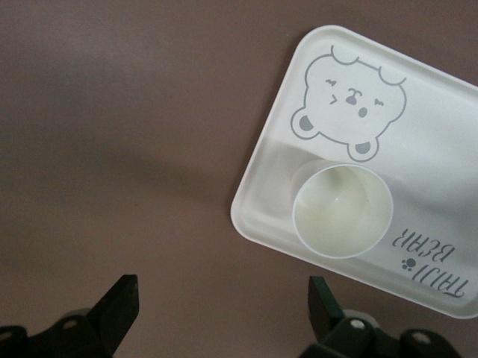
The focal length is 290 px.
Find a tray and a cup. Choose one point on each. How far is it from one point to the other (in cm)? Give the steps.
Tray: at (355, 102), depth: about 28.0 cm
Cup: at (342, 209), depth: about 30.1 cm
Gap across the image: about 10.6 cm
Depth gap = 30.1 - 28.0 = 2.1 cm
Distance = sqrt(gap across the image^2 + depth gap^2) = sqrt(10.6^2 + 2.1^2) = 10.8 cm
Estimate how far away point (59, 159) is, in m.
0.304
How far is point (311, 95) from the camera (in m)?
0.279
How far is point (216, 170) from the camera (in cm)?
30.2
